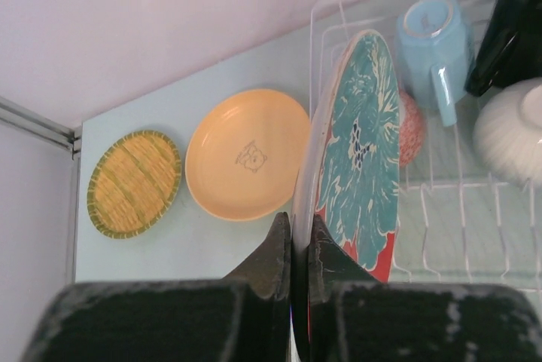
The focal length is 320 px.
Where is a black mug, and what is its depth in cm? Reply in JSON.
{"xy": [533, 24], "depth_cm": 29.7}
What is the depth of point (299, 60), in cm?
51.1
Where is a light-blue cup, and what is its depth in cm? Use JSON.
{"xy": [433, 41], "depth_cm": 31.1}
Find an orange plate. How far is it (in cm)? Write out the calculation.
Location: (247, 145)
Endpoints: (226, 218), (264, 89)
Size in the image = sqrt((264 - 226)^2 + (218 - 89)^2) = 134 px
Actual size: about 19.7 cm
Distance from the camera = focal length * actual size / size in the image = 320 * 19.7 / 134 = 47.0 cm
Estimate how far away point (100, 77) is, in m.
0.539
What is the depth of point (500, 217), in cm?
36.0
